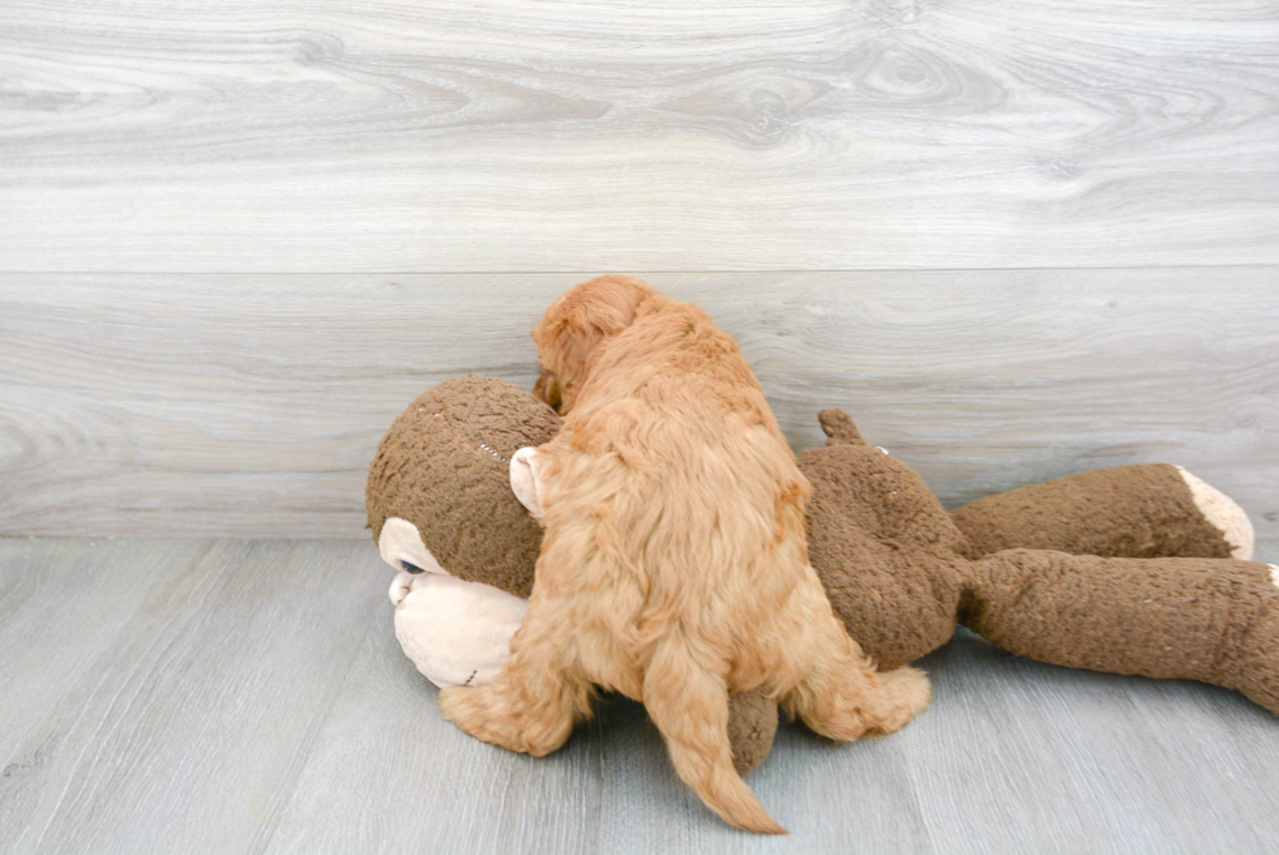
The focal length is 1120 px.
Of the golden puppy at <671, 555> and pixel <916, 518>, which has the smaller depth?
The golden puppy at <671, 555>.
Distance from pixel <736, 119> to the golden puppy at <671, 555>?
333 millimeters.
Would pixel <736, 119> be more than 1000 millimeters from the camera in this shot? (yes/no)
No.
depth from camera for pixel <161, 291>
814 millimeters.
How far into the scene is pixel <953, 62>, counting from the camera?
747 millimeters.
